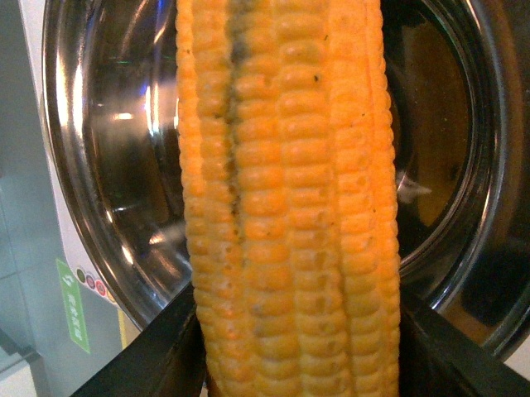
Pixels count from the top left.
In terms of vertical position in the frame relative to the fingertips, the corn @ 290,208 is further up.
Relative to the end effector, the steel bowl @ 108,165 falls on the left.
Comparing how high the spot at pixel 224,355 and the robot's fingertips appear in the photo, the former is lower.
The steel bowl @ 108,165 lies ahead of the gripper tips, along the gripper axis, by 11 cm.
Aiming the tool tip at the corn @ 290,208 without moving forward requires 0 cm to the left and 4 cm up.
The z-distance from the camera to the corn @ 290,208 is 6 cm.
